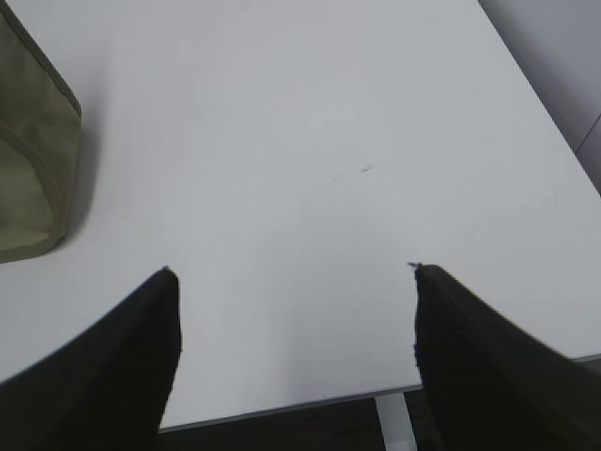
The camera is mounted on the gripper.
Query: Figure out whether the bag at (40,110) lies left or right of the hand. Tell me briefly.
Result: Easy: left.
